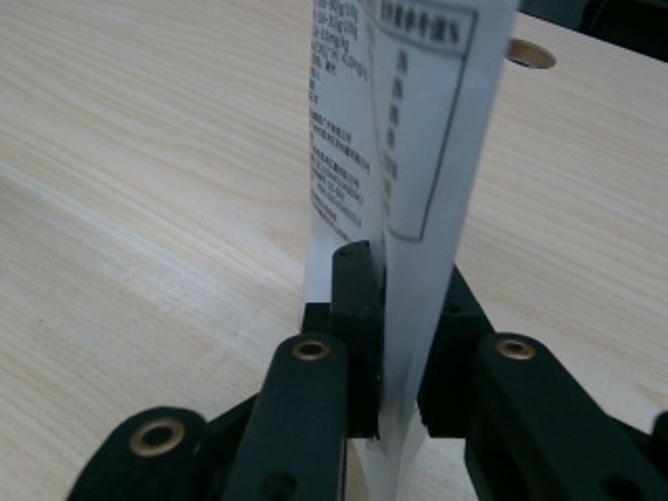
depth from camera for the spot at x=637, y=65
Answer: 14.2 inches
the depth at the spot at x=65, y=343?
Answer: 6.0 inches
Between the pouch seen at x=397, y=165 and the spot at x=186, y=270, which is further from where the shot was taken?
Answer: the spot at x=186, y=270
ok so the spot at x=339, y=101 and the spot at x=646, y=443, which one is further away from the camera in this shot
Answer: the spot at x=339, y=101
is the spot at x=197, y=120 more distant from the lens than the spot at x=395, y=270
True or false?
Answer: true
